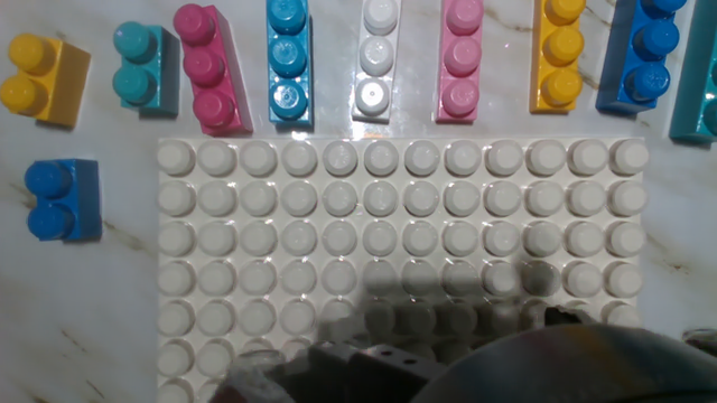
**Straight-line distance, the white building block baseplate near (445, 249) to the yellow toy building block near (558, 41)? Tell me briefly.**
I get 179 millimeters.

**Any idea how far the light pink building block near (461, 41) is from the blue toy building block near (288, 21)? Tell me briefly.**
I get 130 millimeters.

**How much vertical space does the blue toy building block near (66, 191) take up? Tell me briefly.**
It's 52 millimeters tall.

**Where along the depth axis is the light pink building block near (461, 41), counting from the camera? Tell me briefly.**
That's 385 millimeters.

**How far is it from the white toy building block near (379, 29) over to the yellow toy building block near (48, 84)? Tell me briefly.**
My estimate is 255 millimeters.

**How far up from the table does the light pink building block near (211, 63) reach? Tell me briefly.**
Its top is 56 millimeters up.

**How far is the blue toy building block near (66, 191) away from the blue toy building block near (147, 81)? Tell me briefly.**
Close to 107 millimeters.

